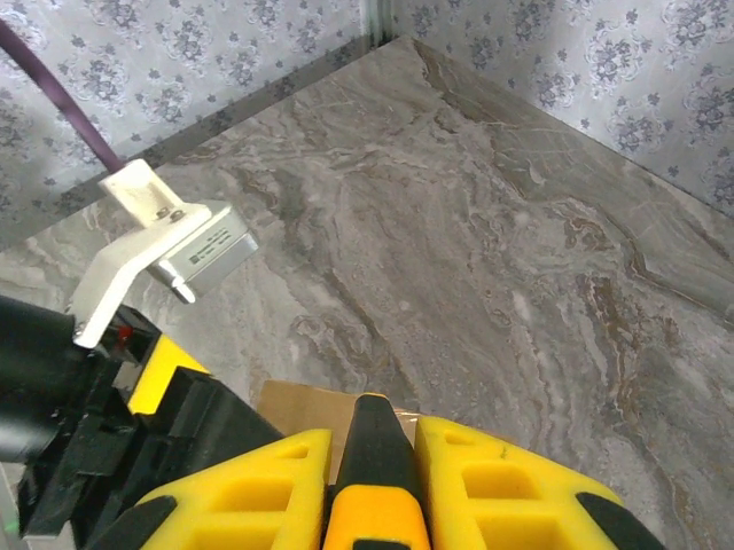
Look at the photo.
How far back from the lens is the knife at x=369, y=458 (inches)? Answer in JSON.
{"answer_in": 3}

What's the depth of the spot at x=510, y=172 in this frame (inches)? Answer in JSON.
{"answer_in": 21}

Give me the range from the camera to the spot at x=297, y=288. In inches, please. Answer in JSON.
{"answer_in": 18}

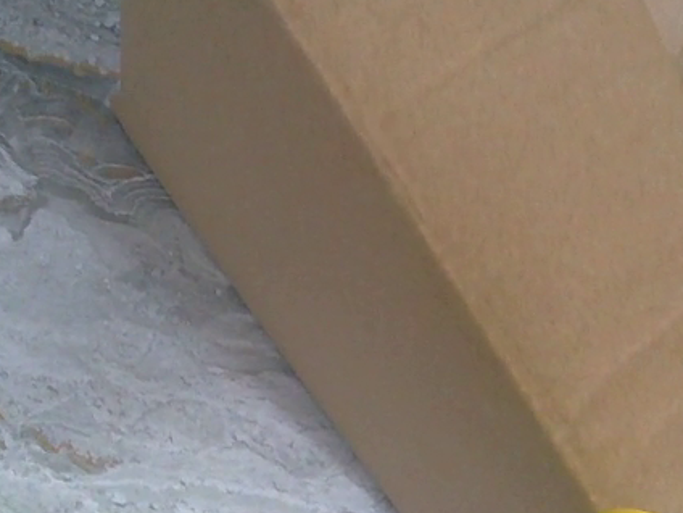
How far back from the lens is the express box at x=530, y=212 (inches)? Answer in JSON.
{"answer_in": 4}

What's the depth of the spot at x=463, y=105 in this frame (inches)? Answer in JSON.
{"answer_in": 4}

Give me the range from the camera to the spot at x=13, y=160. In inches, please. Answer in JSON.
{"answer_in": 9}

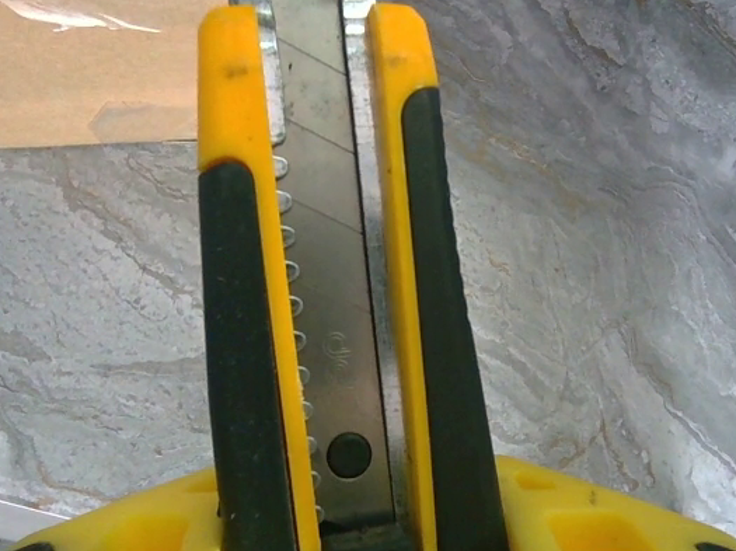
How far back from the lens is the blade at x=314, y=108 (inches)? Answer in JSON.
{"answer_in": 3}

What's the depth of the knife at x=323, y=304 in this frame (inches)? Answer in JSON.
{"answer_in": 3}

Give me the range from the camera to the spot at x=708, y=390. In inches, please. Answer in JSON.
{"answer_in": 11}

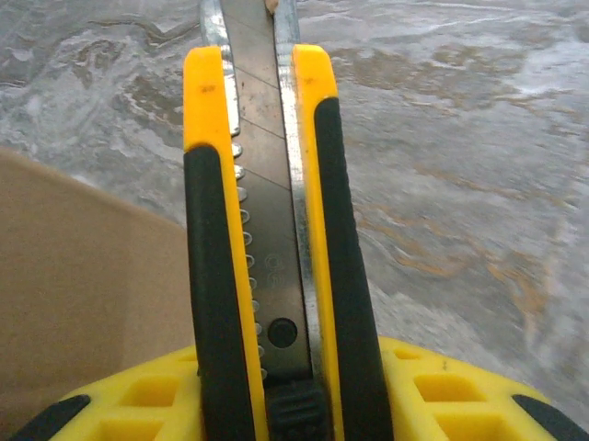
How far back from the lens is the black-and-yellow utility knife at x=267, y=230 (inches)? Answer in JSON.
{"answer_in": 3}

What's the depth of the spot at x=456, y=73 in this frame (inches)? Answer in JSON.
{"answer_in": 8}

Give me the range from the camera to the spot at x=143, y=174. In inches, please. Answer in JSON.
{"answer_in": 10}

